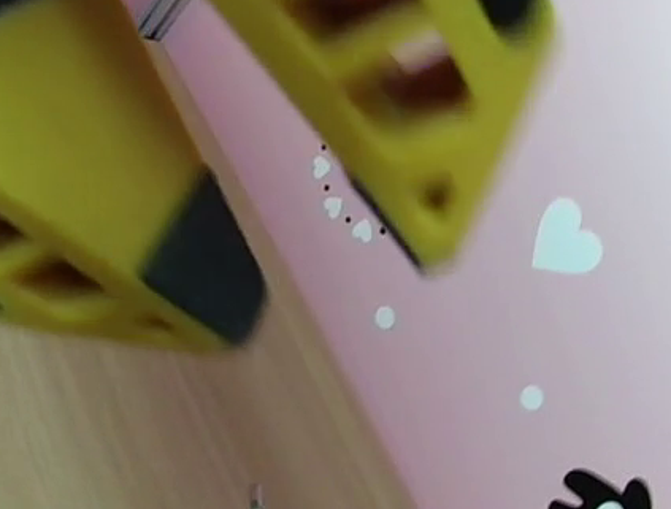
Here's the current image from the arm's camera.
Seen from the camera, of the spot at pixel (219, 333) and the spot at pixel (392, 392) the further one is the spot at pixel (392, 392).
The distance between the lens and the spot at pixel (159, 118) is 9.6 cm.
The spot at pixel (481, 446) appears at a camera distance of 62.1 cm.
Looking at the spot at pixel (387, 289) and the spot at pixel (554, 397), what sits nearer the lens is the spot at pixel (554, 397).
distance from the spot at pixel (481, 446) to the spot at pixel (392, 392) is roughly 11.1 cm
